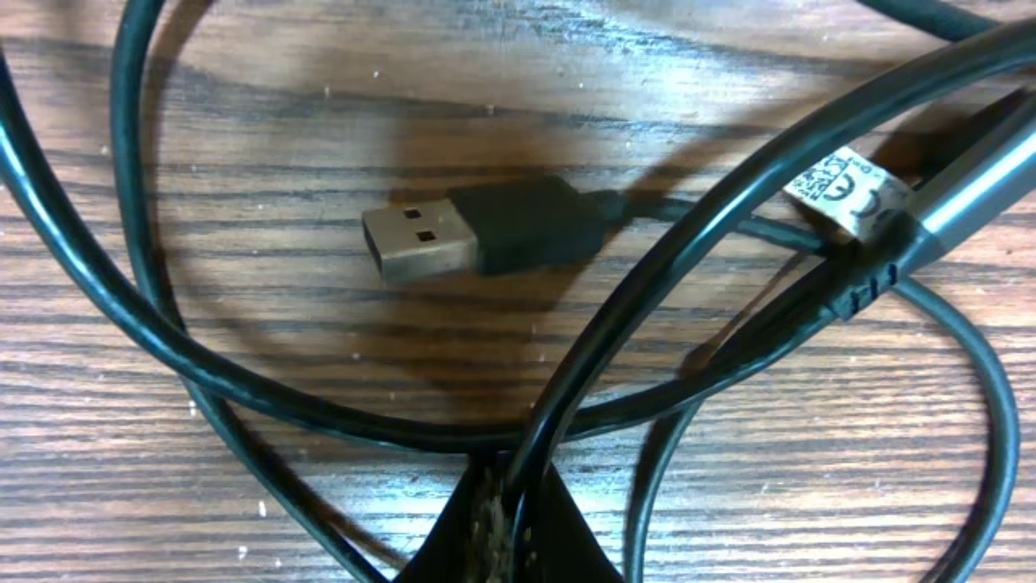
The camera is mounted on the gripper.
- How long does the USB plug measure from end to end? Measure in cm. Reply in plain English.
- 3.3 centimetres, roughly.
- What's the distance from my viewpoint to the USB plug? Measure in cm. Reply in plain English.
- Around 7.3 centimetres.
